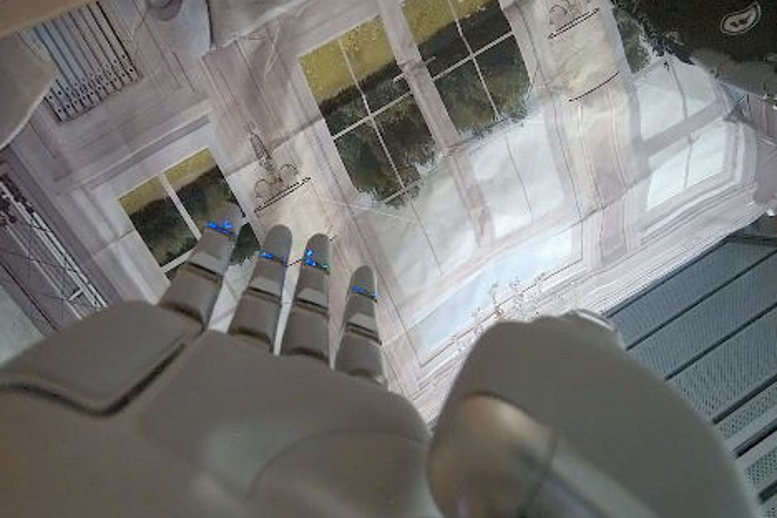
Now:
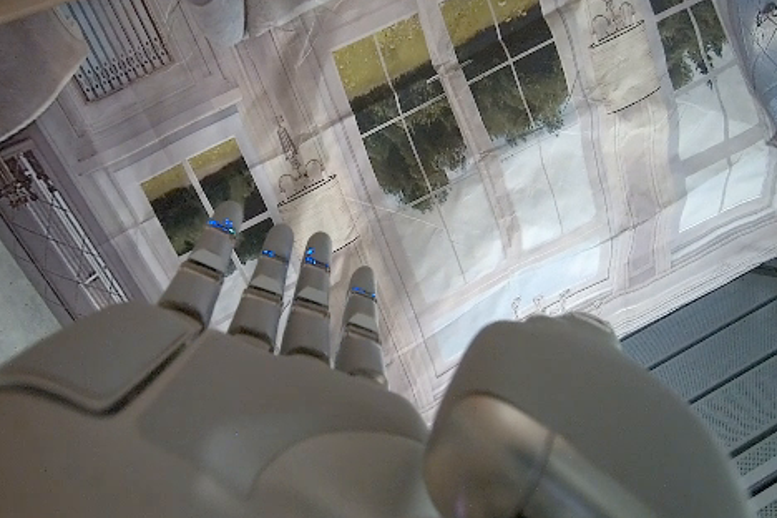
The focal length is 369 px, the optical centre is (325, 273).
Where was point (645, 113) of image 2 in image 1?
[605, 98]
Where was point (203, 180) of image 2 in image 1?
[180, 191]
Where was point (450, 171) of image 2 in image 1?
[421, 167]
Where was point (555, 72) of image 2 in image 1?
[516, 63]
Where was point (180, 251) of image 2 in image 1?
[162, 262]
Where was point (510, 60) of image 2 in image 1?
[472, 55]
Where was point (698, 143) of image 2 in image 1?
[658, 123]
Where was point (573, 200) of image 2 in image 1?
[541, 186]
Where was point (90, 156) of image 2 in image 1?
[66, 175]
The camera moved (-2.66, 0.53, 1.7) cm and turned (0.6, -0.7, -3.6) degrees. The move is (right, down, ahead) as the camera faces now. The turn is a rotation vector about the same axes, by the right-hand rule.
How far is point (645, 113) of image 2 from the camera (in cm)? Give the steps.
Same point in image 1: (605, 98)
Lens distortion: small, but non-square pixels can throw off triangulation
Depth by eye ~ 64.2 cm
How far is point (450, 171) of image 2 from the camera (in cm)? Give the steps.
Same point in image 1: (421, 167)
Lens distortion: small, but non-square pixels can throw off triangulation
Depth by eye ~ 61.9 cm
